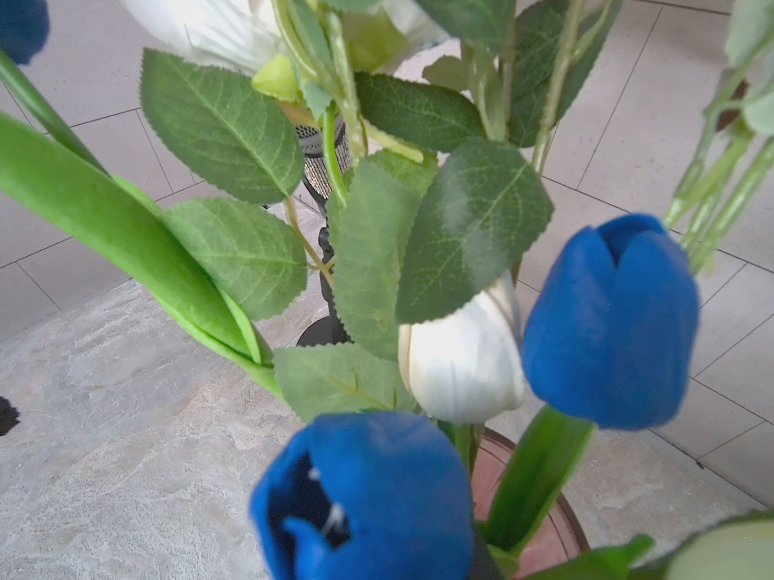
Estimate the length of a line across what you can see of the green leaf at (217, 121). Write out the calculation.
Actual span ≈ 3.1 cm
Endpoints: (184, 161), (251, 83)
Span in the image = √((251 − 184)² + (161 − 83)²) = 103 px
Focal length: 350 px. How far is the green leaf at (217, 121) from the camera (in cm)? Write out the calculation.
Depth = focal length × actual span / span in the image = 350 × 3.1 / 103 = 10.5 cm
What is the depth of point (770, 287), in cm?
26.2
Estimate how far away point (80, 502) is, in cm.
32.5
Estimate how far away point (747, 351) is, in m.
0.293
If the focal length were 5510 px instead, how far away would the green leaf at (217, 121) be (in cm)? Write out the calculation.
Depth = focal length × actual span / span in the image = 5510 × 3.1 / 103 = 165.8 cm
